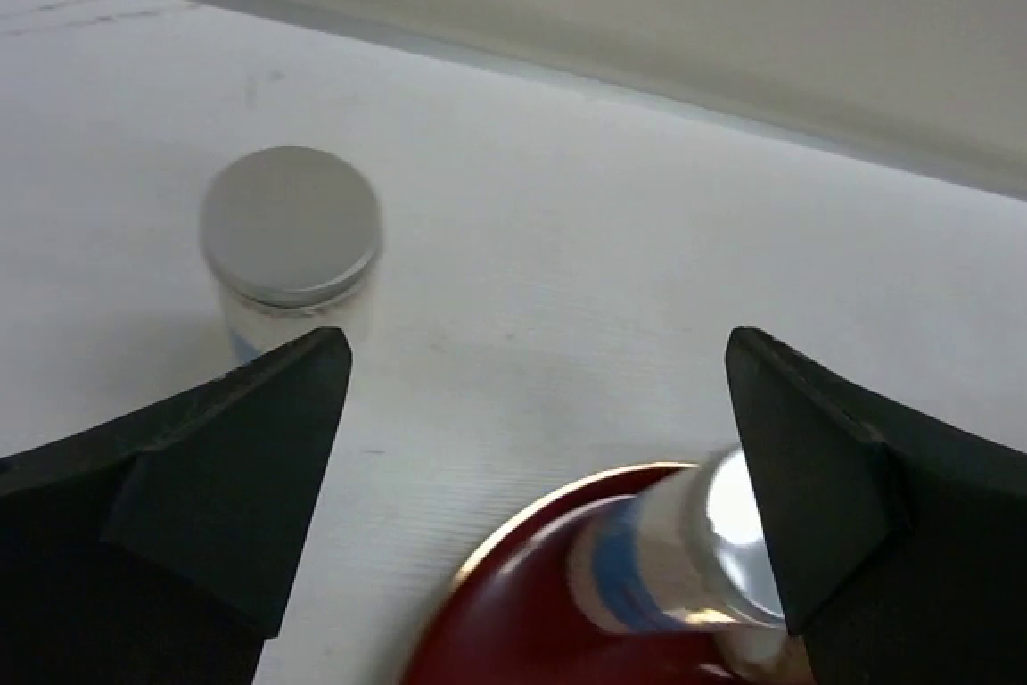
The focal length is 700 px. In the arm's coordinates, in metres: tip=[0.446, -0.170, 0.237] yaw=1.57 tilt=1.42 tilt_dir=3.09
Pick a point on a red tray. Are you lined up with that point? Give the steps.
Red tray: pixel (509, 627)
Where the gripper would land if lowered straight down: (406, 526)
Gap right in the picture ~ 0.053 m
Gap up in the picture ~ -0.043 m
Picture right, in the arm's axes = (cos(yaw), sin(yaw)) = (cos(1.57), sin(1.57)) = (0.001, 1.000)
Picture up, in the arm's axes = (-sin(yaw), cos(yaw)) = (-1.000, 0.001)
Move = gap right * picture right + gap up * picture up = 0.053 * (0.001, 1.000) + (-0.043) * (-1.000, 0.001) = (0.043, 0.053) m
Goal = tip + move = (0.446, -0.170) + (0.043, 0.053) = (0.489, -0.117) m
Length of the move = sqrt(0.043**2 + 0.053**2) = 0.068 m
Lined up (within 0.02 m)? 0.068 >= 0.02, so no
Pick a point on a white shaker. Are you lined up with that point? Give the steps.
White shaker: pixel (291, 216)
Where the gripper would land if lowered straight down: (406, 526)
Gap right in the picture ~ -0.063 m
Gap up in the picture ~ 0.070 m
Picture right, in the arm's axes = (cos(yaw), sin(yaw)) = (cos(1.57), sin(1.57)) = (0.001, 1.000)
Picture up, in the arm's axes = (-sin(yaw), cos(yaw)) = (-1.000, 0.001)
Move = gap right * picture right + gap up * picture up = -0.063 * (0.001, 1.000) + 0.070 * (-1.000, 0.001) = (-0.070, -0.063) m
Goal = tip + move = (0.446, -0.170) + (-0.070, -0.063) = (0.376, -0.233) m
Length of the move = sqrt((-0.070)**2 + (-0.063)**2) = 0.094 m
Lined up (within 0.02 m)? 0.094 >= 0.02, so no
